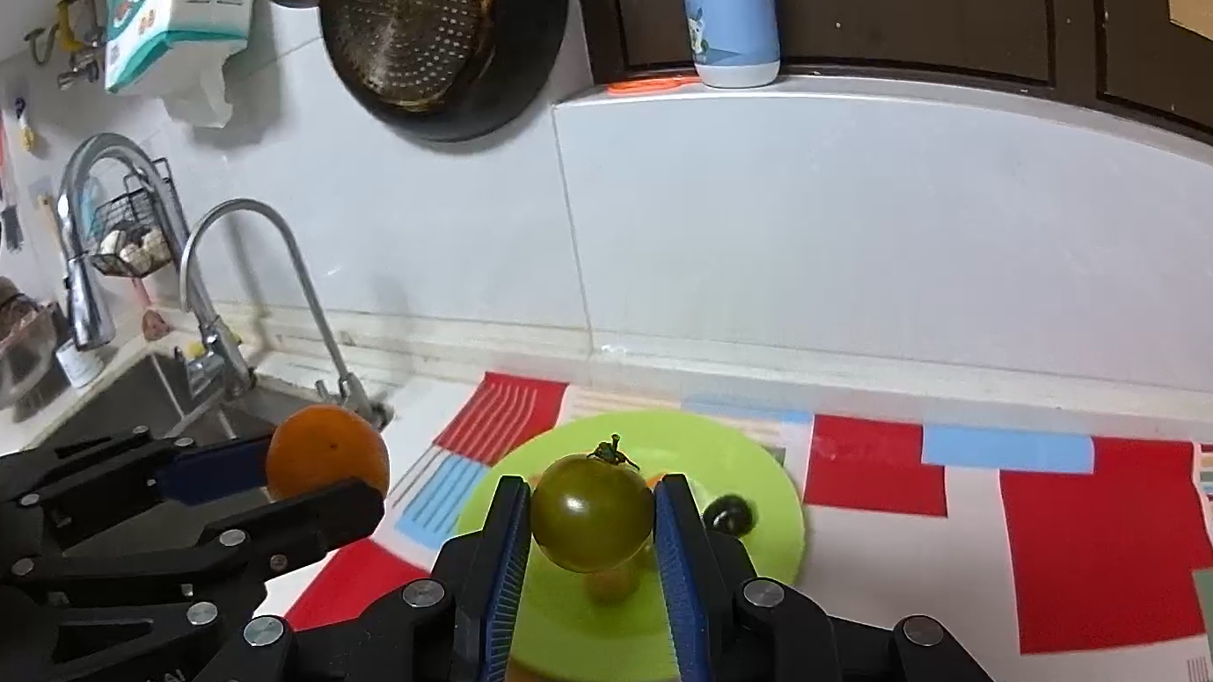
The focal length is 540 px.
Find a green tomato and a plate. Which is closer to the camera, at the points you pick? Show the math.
Green tomato: pixel (590, 512), depth ≈ 10.8 cm
Plate: pixel (769, 524), depth ≈ 30.0 cm
Comparison: 10.8 < 30.0
Answer: green tomato
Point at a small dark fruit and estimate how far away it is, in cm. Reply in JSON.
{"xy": [727, 512], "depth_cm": 29.9}
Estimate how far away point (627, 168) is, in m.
0.356
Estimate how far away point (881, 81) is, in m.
0.293
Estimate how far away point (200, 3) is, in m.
0.311
